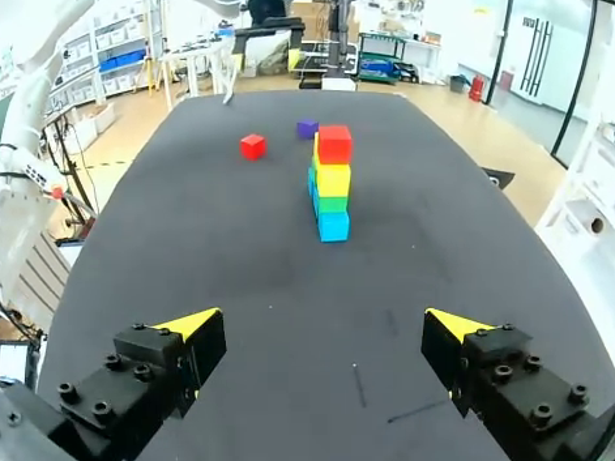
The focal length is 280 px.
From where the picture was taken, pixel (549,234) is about 113.1 cm away.
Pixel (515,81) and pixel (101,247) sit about 469.8 cm from each other.
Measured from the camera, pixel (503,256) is 29.1 cm away.
